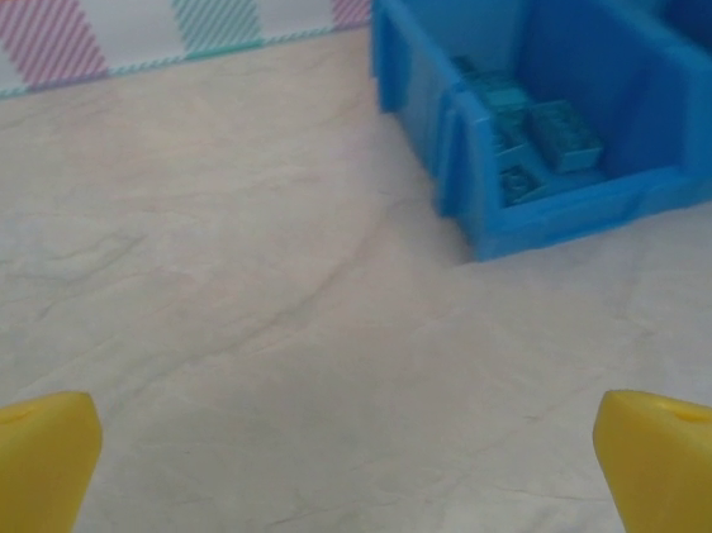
Distance from the fingertips to the small blue brick at (570,147): 13.8 inches.
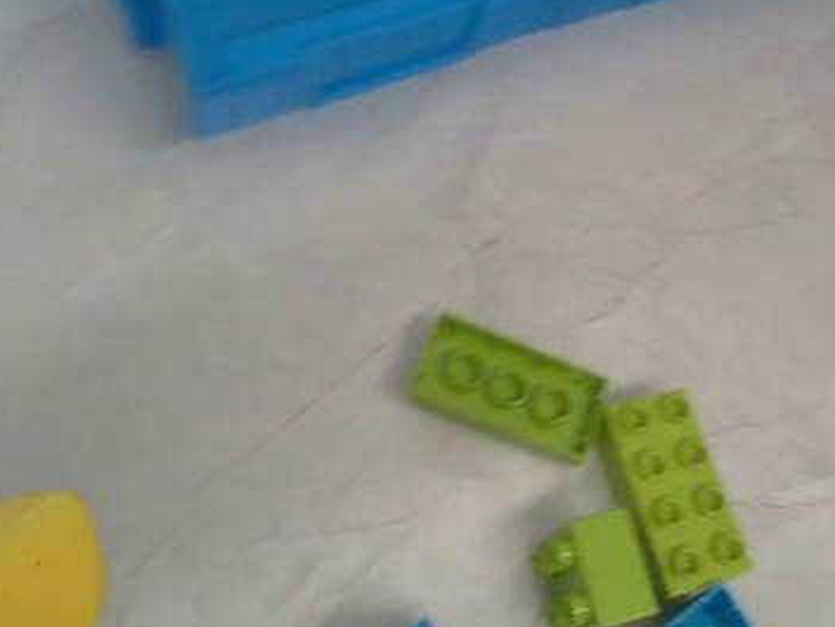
Distance from the fingertips to the lime green brick at (594,566): 7.7 inches.
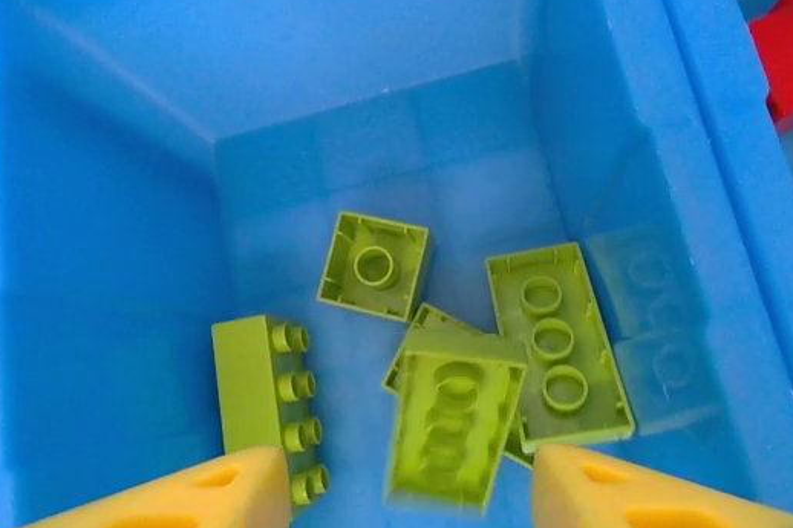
Distance from the fingertips to the lime green brick at (268,386): 4.2 inches.
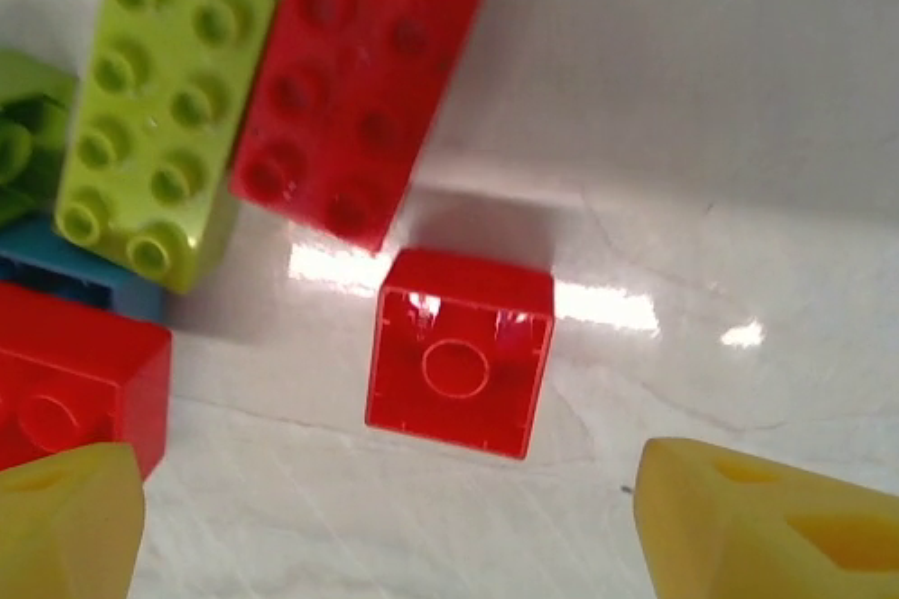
Distance from the fingertips to the lime green brick at (143,199): 3.0 inches.
